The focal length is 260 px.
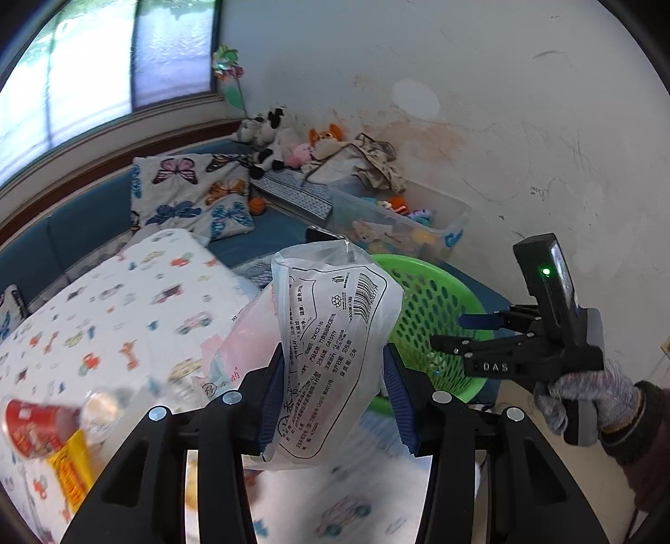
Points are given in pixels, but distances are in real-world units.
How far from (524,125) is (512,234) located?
15.14 inches

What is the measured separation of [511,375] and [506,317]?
104 millimetres

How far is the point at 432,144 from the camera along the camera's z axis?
0.78 metres

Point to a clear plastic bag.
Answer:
(331, 334)

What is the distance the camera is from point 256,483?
17.3 cm

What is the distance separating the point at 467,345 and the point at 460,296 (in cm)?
20.2

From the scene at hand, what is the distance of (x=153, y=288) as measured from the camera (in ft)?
1.14

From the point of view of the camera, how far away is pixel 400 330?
506 mm

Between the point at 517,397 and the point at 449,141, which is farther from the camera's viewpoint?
the point at 517,397

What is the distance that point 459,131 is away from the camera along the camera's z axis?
686mm

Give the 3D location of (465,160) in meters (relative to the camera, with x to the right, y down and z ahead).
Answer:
(0.451, -0.426, 0.728)

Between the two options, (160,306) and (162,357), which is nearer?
(162,357)

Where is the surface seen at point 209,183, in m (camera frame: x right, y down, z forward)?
(-0.570, -0.464, 1.010)

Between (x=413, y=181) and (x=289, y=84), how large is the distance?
853mm

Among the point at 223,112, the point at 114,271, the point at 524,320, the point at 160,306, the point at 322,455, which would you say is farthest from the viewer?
the point at 223,112

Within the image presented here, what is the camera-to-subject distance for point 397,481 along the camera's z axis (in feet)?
0.59

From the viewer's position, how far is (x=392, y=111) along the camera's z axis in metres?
0.81

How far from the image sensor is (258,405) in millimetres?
73
